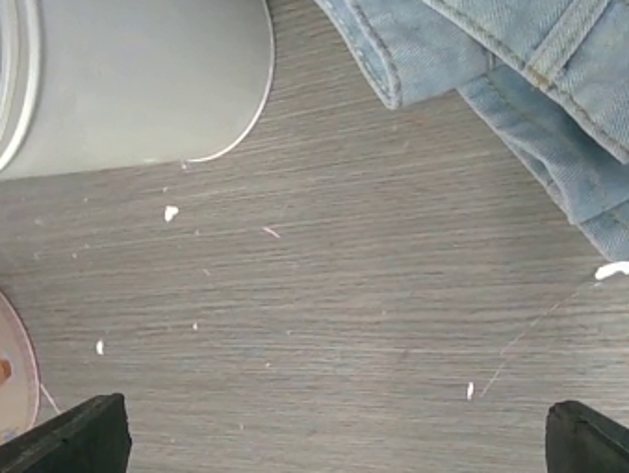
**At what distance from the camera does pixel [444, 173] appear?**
Approximately 0.316 metres.

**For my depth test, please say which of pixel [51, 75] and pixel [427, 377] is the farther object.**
Pixel [427, 377].

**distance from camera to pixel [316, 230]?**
Approximately 0.354 metres.

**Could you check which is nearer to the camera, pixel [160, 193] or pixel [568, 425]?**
Pixel [568, 425].

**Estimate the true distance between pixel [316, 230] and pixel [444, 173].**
Approximately 0.071 metres.

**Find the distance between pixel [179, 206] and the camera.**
Approximately 0.396 metres.

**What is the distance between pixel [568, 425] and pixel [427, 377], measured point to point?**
Approximately 0.208 metres.

